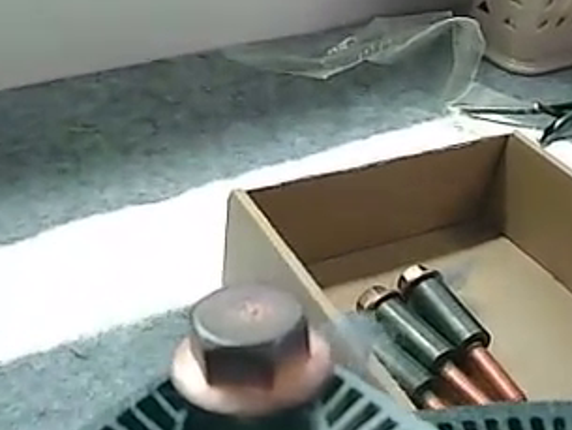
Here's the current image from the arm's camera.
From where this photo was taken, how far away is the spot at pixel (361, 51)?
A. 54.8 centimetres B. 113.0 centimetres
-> A
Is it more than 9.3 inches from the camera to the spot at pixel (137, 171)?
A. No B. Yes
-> B
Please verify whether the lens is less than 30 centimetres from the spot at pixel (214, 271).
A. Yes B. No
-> B
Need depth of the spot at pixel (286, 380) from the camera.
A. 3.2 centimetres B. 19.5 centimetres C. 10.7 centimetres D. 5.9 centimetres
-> C
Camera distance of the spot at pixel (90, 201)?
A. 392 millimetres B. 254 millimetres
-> A
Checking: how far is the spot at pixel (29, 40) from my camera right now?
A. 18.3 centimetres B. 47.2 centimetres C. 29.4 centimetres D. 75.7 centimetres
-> B
